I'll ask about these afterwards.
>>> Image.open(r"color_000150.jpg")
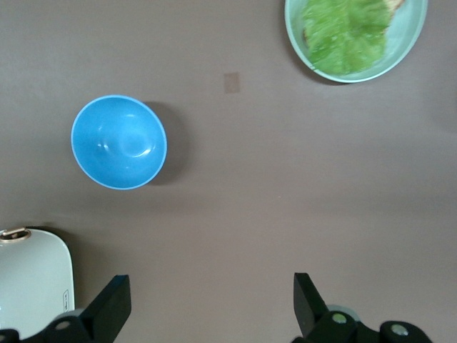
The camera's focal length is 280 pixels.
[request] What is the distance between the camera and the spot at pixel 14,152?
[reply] 444 millimetres
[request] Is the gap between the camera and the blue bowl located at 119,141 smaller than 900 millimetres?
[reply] yes
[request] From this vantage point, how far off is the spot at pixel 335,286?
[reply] 512 millimetres
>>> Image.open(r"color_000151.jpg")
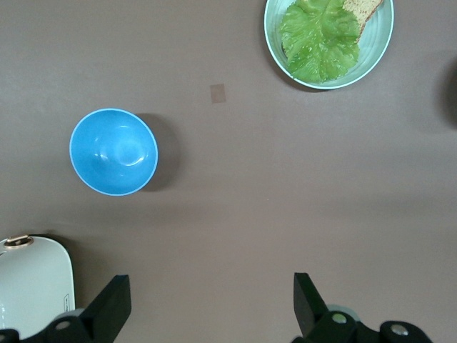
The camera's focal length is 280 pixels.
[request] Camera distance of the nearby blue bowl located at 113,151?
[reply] 466 millimetres
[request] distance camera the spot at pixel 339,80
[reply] 440 millimetres
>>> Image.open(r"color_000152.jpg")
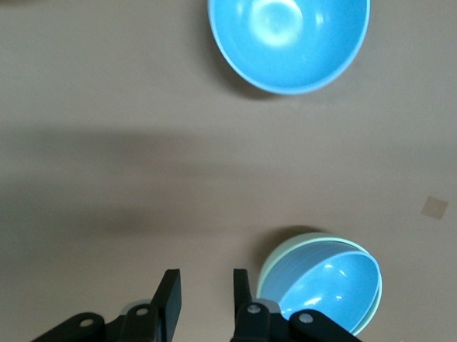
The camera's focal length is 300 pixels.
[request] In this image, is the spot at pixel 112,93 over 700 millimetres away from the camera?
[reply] no
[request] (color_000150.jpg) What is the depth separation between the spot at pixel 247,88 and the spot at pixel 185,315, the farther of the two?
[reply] 91 millimetres
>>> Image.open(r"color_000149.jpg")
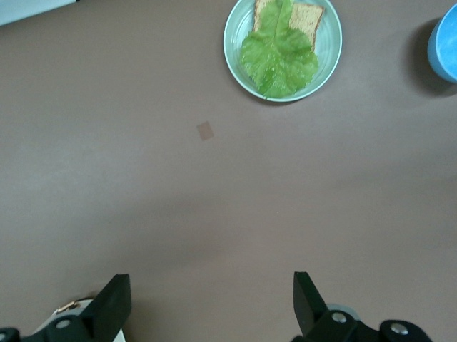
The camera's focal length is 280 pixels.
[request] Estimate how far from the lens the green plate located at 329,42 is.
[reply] 474 millimetres
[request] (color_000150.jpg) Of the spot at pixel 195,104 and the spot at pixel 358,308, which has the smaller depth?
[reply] the spot at pixel 195,104
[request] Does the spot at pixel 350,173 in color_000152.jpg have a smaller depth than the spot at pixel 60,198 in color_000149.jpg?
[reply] yes
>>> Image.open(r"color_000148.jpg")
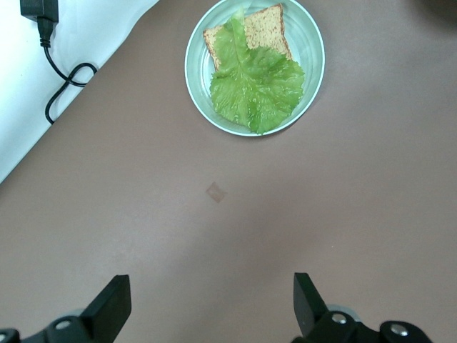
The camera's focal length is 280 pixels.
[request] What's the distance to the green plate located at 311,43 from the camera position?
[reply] 380 millimetres
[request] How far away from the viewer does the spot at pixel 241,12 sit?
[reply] 380 millimetres
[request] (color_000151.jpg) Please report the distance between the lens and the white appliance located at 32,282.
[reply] 412 millimetres
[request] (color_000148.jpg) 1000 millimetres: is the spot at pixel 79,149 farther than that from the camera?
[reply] no
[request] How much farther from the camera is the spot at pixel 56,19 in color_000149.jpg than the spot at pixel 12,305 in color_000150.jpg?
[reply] 134 millimetres
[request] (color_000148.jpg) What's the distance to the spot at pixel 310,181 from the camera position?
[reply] 420 millimetres
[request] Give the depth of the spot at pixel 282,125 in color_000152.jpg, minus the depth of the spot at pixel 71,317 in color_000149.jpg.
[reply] 214 millimetres
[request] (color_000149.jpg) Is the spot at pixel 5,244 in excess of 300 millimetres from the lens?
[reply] yes
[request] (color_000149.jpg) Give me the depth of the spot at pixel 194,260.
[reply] 529 millimetres
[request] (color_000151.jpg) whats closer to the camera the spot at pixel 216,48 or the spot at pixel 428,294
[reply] the spot at pixel 216,48
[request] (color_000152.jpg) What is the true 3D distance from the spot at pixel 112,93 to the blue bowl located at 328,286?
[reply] 317 millimetres
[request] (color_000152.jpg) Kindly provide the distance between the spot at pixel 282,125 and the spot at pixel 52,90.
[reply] 234 millimetres
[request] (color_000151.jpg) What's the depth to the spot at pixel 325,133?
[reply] 472 millimetres
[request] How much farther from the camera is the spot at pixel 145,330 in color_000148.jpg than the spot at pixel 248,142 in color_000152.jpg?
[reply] 192 millimetres
